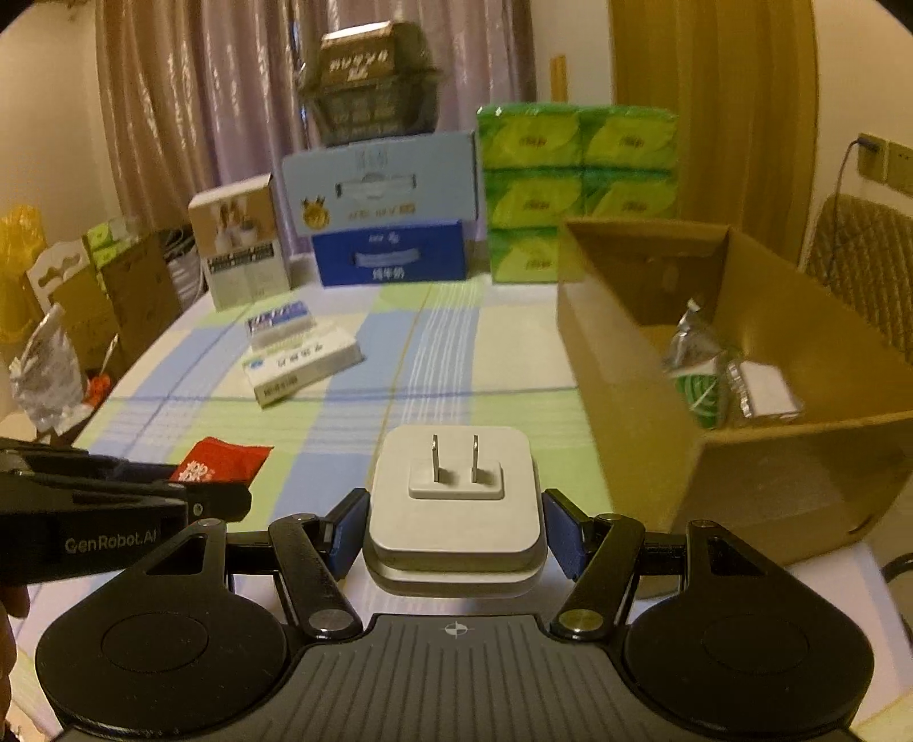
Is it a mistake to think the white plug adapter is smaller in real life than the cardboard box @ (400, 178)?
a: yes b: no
b
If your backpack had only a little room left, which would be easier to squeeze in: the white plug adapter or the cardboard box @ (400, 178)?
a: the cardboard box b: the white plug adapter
b
